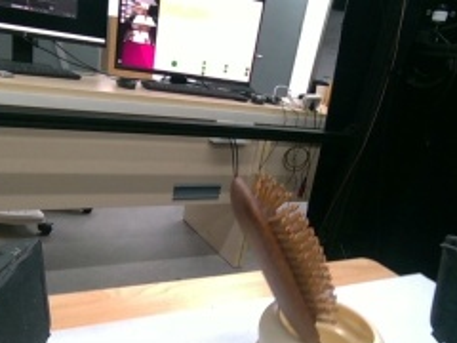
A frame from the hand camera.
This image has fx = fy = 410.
| the brown wooden hairbrush end-to-end length | 10.5cm |
| the brown wooden hairbrush real width | 4.4cm |
| the brown wooden hairbrush range from camera | 26.2cm |
